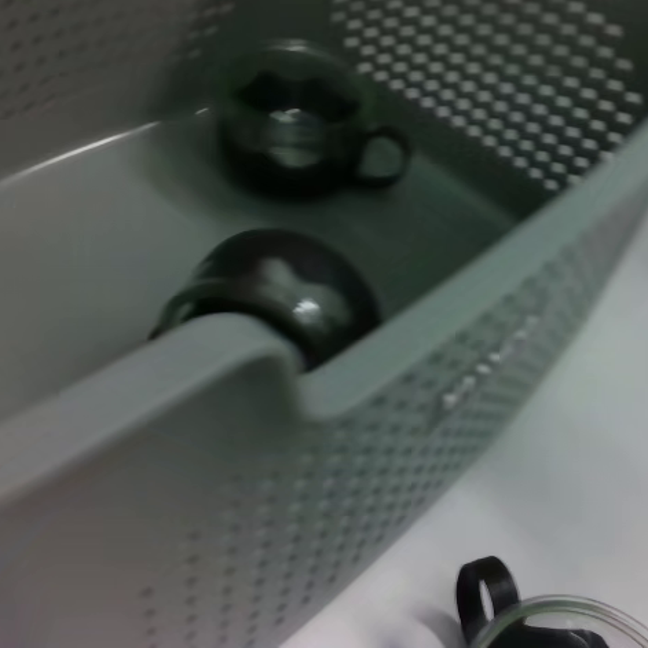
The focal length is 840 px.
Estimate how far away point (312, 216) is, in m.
0.419
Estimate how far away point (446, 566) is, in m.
0.308
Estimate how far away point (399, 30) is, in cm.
42.9
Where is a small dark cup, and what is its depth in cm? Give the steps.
Position in the image: (299, 135)
Edges: (218, 128), (371, 109)
Span in pixels = √((371 - 218)² + (128 - 109)²) = 154 px
Real span ≈ 7.7 cm
Distance = focal length · real span / span in pixels = 840 · 7.7 / 154 = 42.0 cm
